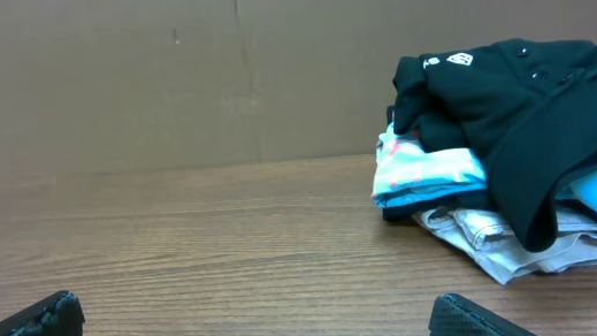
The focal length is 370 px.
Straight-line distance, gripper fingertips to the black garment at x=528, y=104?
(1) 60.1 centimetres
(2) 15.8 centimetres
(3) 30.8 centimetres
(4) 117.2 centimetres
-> (3)
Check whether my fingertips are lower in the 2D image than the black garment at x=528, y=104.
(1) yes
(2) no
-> (1)
